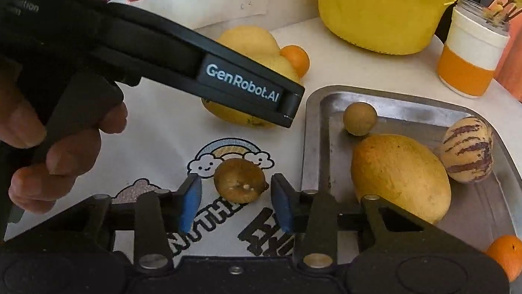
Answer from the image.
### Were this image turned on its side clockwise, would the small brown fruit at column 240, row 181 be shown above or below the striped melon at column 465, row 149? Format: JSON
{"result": "above"}

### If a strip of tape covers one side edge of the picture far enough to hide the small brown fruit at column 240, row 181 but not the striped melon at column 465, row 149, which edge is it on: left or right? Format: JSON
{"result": "left"}

